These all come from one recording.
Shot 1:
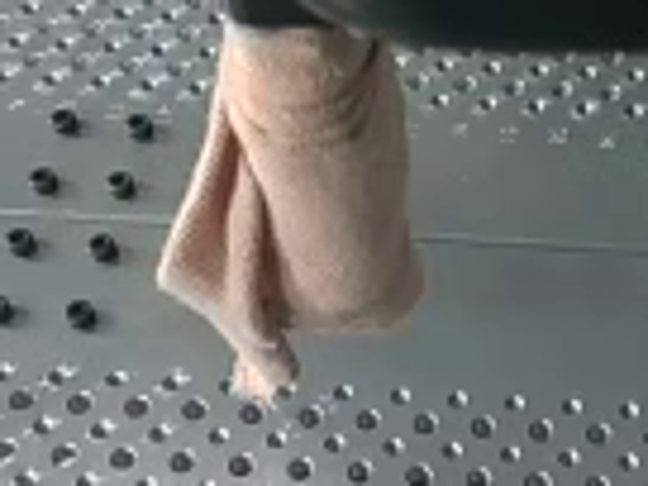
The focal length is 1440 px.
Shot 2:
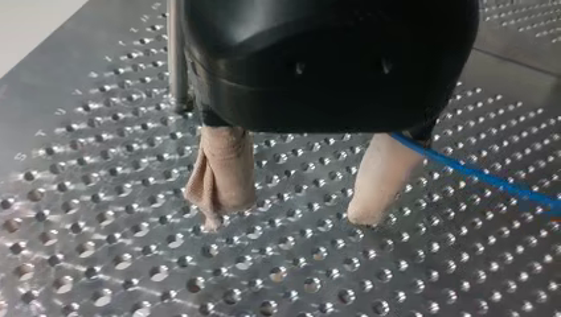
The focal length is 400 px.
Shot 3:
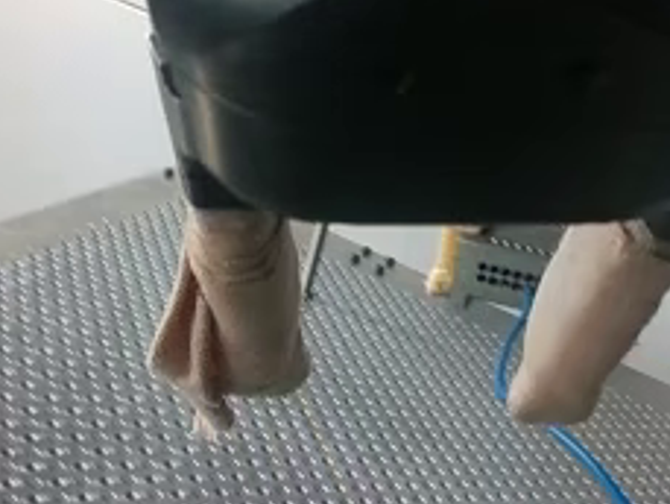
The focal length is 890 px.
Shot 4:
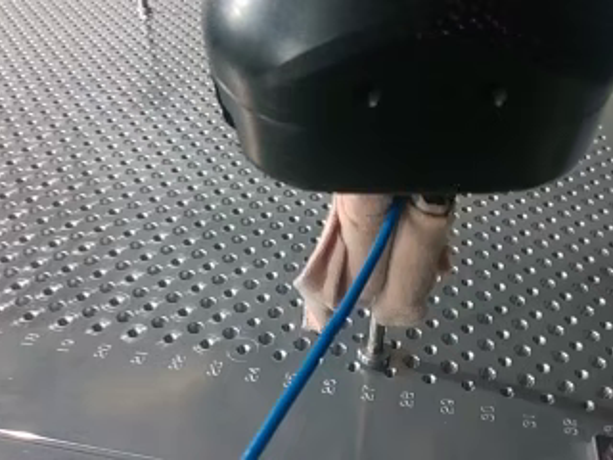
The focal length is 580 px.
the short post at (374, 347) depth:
30 centimeters
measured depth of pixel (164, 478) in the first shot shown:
50 centimeters
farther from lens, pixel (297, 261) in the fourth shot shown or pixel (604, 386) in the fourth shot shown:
Pixel (297, 261) in the fourth shot shown
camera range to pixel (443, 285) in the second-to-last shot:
31 centimeters
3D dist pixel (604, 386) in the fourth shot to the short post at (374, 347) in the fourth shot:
12 centimeters
